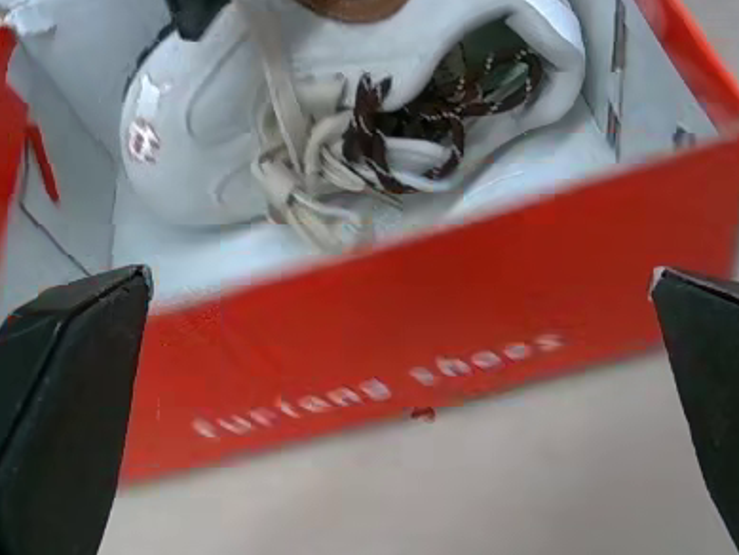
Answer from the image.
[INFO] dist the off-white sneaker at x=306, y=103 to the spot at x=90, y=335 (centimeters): 15.5
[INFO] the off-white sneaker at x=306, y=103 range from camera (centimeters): 22.1
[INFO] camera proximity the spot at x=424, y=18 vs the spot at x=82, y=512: spot at x=82, y=512
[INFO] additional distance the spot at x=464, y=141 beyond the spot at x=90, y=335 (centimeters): 14.8
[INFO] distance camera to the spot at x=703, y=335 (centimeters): 9.3
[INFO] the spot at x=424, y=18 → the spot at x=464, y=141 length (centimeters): 3.8
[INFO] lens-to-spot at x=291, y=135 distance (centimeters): 22.0
